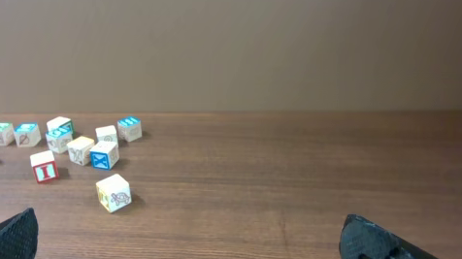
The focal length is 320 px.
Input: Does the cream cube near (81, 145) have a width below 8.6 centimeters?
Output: yes
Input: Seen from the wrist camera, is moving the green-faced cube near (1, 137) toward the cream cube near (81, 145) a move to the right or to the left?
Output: right
